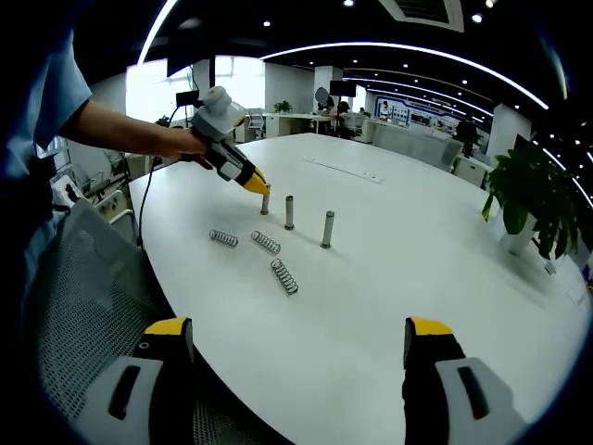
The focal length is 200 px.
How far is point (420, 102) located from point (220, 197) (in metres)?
7.295

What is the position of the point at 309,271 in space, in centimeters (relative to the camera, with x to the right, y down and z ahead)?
(1.3, 5.5, 25.7)

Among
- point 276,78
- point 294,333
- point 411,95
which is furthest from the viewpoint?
point 411,95

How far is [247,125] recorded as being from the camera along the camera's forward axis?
4.032 meters

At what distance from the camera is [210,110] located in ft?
0.722

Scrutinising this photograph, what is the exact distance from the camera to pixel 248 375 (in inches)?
5.59

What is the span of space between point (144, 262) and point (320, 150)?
31.13 inches

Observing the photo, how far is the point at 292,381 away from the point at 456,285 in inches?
10.74

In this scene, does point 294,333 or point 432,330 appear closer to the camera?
point 432,330

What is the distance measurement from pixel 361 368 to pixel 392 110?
7.194 m

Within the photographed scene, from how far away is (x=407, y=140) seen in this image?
3.077 ft

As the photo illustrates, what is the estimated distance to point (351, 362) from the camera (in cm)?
15.5

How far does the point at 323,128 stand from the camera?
3759 mm

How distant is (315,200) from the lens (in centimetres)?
42.2

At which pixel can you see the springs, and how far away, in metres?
(284, 274), 0.237 metres

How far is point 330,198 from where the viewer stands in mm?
431

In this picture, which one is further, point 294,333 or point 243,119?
point 243,119

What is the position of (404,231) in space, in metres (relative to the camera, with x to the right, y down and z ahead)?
(0.202, 0.003, 0.341)
